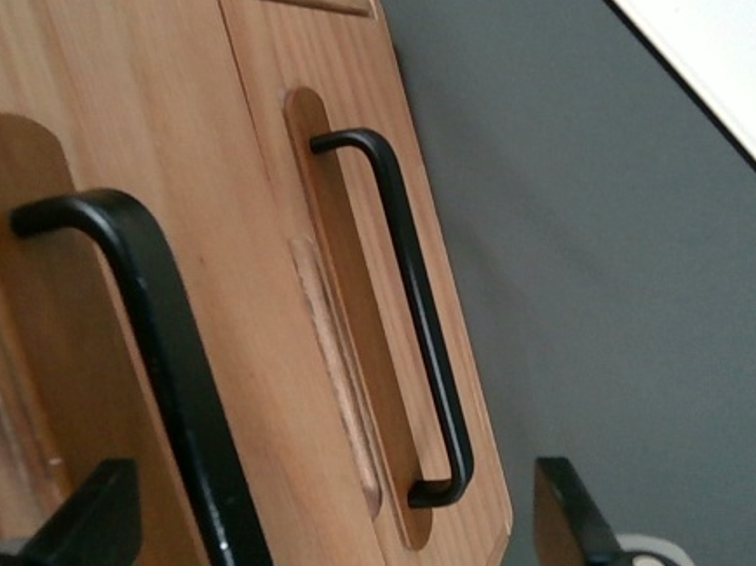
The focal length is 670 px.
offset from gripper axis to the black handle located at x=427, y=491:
right: 3.4cm; down: 7.7cm
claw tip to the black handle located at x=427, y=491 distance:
15.9cm
